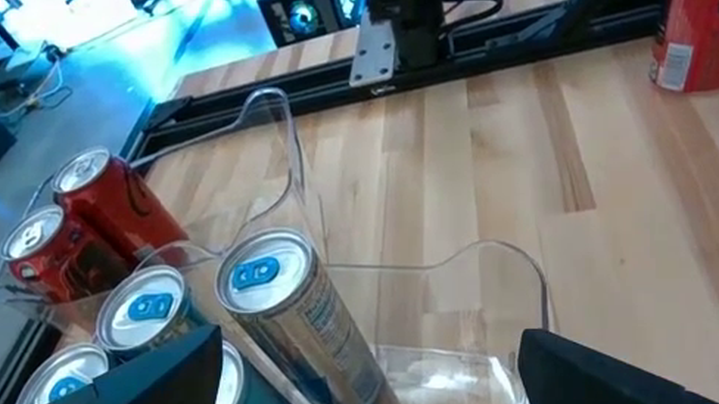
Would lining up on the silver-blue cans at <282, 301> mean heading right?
nope
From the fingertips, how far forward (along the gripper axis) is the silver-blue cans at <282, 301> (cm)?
10.6
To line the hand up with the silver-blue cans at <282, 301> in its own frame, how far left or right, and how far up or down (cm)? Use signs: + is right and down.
-3.3, 3.4
